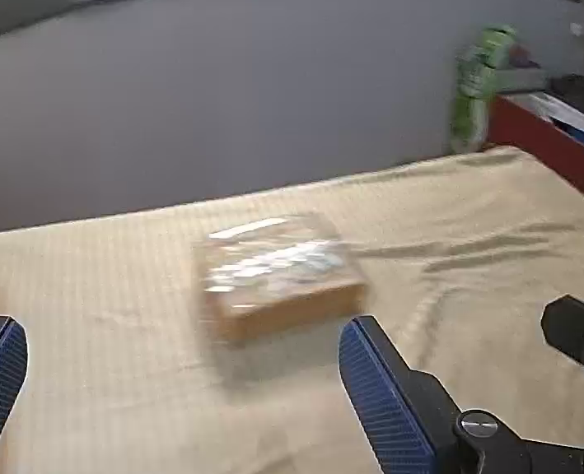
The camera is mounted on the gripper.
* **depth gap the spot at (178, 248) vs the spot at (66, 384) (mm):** 124
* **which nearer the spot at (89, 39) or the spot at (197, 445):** spot at (197, 445)
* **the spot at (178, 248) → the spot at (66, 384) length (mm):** 156
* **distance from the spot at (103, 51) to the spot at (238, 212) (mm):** 449
